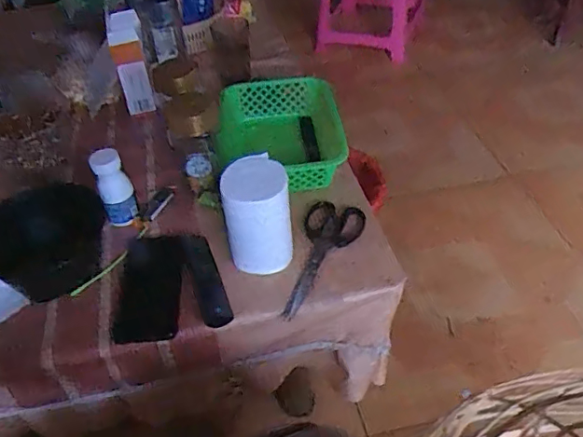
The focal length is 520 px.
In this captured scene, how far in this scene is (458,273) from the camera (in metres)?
1.193

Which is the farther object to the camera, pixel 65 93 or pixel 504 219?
pixel 504 219

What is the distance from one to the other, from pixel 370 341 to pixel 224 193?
0.274 metres

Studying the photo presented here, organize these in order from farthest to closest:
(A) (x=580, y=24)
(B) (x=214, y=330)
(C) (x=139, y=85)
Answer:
(A) (x=580, y=24), (C) (x=139, y=85), (B) (x=214, y=330)

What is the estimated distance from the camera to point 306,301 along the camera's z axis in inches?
24.45

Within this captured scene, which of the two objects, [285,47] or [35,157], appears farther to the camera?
[285,47]

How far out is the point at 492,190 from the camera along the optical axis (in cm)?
130.7

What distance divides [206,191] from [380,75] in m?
1.185

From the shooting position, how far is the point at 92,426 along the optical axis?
2.238ft

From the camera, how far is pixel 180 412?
0.716m

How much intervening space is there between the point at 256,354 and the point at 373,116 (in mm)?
1169

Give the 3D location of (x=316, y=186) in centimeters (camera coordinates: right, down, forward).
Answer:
(3.6, -4.6, 75.4)

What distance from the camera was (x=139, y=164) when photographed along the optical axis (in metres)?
0.852

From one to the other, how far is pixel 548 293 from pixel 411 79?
89.9 cm

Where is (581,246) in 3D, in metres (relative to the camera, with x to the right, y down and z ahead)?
(0.629, 0.061, 1.175)

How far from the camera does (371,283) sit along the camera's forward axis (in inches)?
25.24

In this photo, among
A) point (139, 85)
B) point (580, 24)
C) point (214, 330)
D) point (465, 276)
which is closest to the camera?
point (214, 330)

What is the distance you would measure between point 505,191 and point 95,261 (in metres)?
0.989

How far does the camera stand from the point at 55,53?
3.225 ft

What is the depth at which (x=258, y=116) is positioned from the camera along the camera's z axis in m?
0.906

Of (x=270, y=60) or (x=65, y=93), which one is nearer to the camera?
(x=65, y=93)

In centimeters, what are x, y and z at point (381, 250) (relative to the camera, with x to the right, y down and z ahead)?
(11.7, 4.2, 69.3)

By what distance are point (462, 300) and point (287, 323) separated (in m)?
0.645
